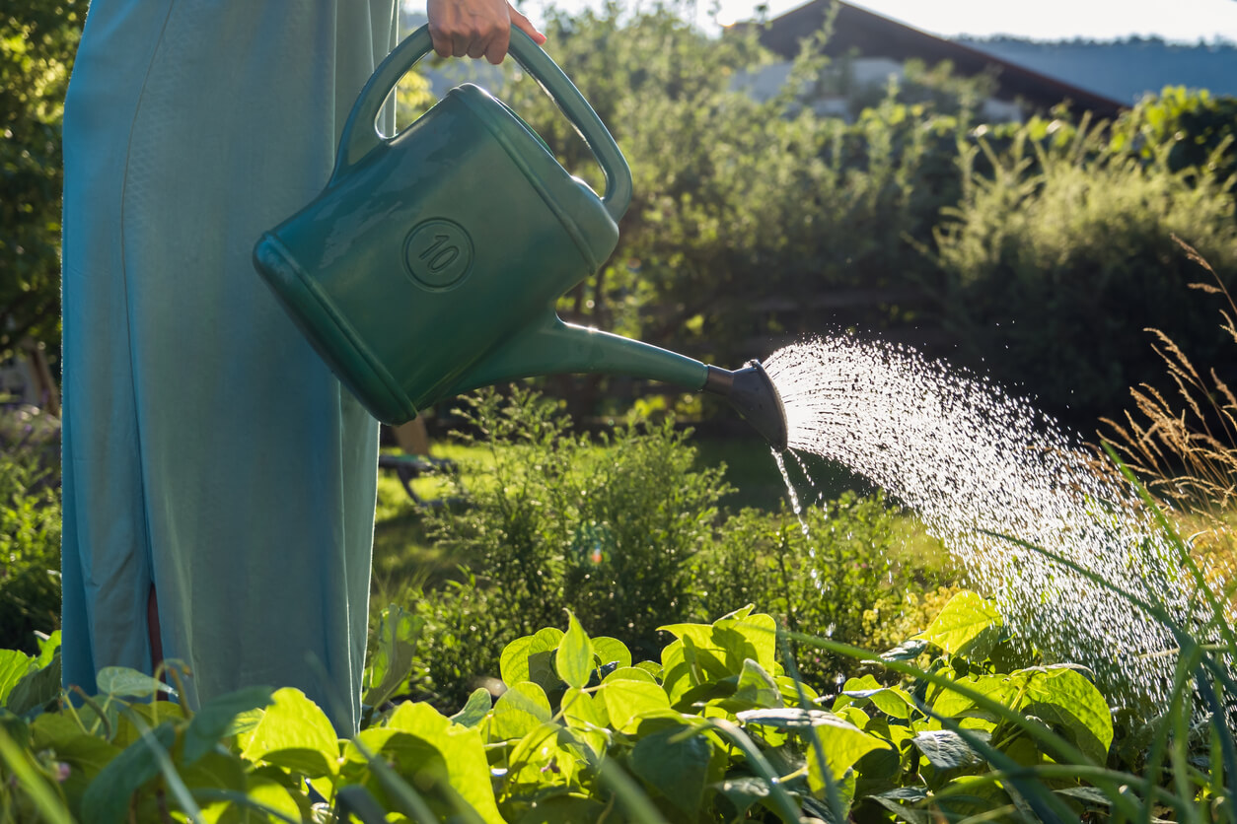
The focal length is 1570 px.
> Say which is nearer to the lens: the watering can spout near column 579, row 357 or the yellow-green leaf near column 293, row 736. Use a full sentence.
Of the watering can spout near column 579, row 357 and the yellow-green leaf near column 293, row 736, the one in front from the camera's view is the yellow-green leaf.
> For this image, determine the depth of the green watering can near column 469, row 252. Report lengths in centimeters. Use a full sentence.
From the lens, the green watering can near column 469, row 252 is about 145.3cm away.
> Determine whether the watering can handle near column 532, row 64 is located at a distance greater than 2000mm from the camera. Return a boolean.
False
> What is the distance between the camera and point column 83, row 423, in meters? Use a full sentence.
The z-distance from the camera to point column 83, row 423 is 1.521m.
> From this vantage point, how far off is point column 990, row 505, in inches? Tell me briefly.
Point column 990, row 505 lies at roughly 74.9in from the camera.
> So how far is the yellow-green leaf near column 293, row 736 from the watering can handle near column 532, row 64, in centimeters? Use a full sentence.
In the real scene, the yellow-green leaf near column 293, row 736 and the watering can handle near column 532, row 64 are separated by 70.4cm, point to point.
